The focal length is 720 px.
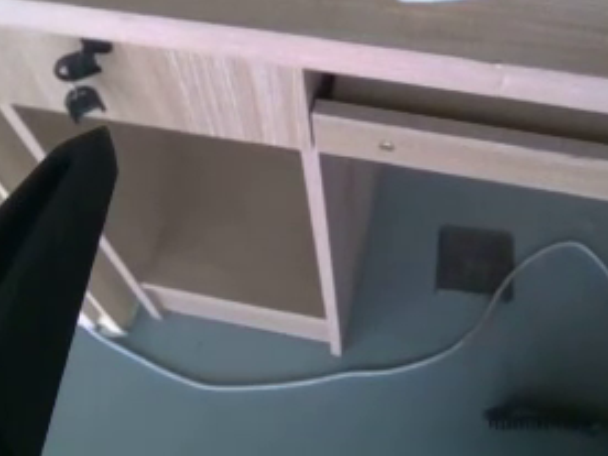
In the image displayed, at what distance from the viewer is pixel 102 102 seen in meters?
0.52

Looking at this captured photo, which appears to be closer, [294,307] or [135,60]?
[135,60]

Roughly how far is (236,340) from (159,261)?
17.4cm

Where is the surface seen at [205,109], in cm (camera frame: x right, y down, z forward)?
(-7.4, -8.9, 53.3)

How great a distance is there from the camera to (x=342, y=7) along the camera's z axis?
42.4cm

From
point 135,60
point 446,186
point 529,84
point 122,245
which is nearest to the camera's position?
point 529,84

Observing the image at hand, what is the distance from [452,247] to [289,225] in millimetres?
267

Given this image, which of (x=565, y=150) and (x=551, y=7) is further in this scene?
(x=565, y=150)

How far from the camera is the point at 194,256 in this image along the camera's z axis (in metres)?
1.01

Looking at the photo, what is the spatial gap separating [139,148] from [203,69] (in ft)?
1.43

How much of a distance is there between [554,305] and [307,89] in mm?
713

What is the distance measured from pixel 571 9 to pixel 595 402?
735 mm

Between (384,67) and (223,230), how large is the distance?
63.1cm

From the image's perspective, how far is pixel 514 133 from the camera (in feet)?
1.64

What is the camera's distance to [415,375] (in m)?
1.04

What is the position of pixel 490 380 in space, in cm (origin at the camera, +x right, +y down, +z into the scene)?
(26.4, 21.5, 102.4)

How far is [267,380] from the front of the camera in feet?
3.46

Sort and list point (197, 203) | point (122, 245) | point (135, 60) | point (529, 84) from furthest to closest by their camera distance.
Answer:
point (197, 203) → point (122, 245) → point (135, 60) → point (529, 84)

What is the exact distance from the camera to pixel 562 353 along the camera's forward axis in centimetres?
103.0

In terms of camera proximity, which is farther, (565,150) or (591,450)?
(591,450)

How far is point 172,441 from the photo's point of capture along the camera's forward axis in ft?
3.38

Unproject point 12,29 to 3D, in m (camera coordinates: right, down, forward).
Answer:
(-0.203, -0.138, 0.490)

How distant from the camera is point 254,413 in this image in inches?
40.76
